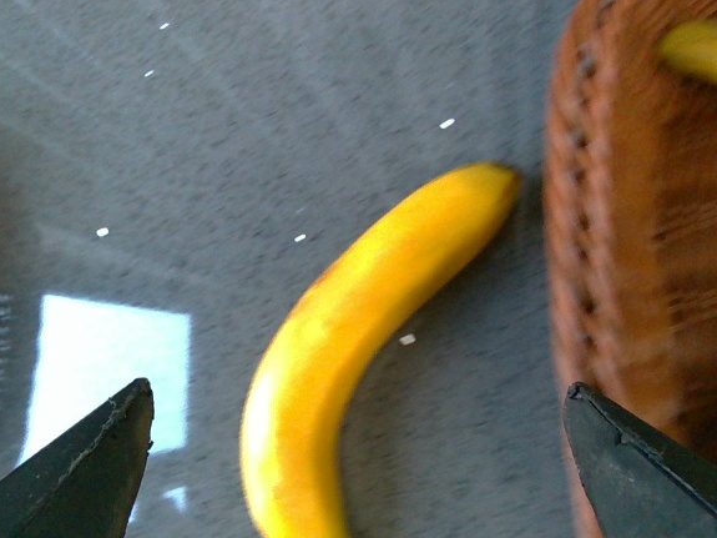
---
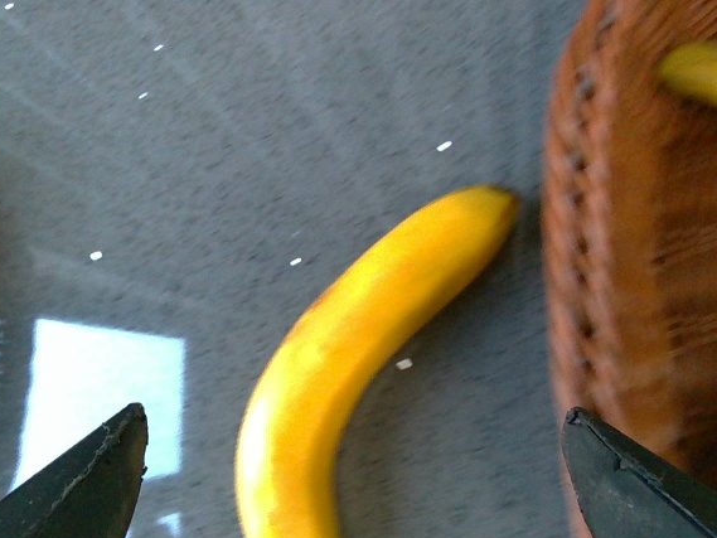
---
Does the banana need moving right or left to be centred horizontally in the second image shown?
Left

